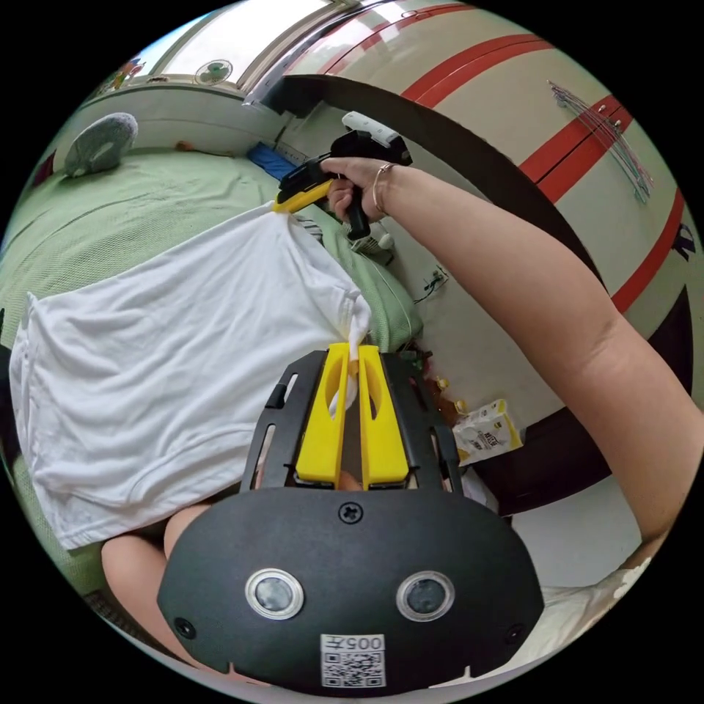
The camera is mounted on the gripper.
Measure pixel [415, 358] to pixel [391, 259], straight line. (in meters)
Approximately 0.557 m
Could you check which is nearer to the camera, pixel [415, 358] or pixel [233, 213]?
Pixel [233, 213]
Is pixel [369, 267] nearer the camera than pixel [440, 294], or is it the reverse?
Pixel [369, 267]
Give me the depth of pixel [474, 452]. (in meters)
Approximately 1.045 m
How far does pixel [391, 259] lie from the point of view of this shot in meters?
Approximately 1.042 m
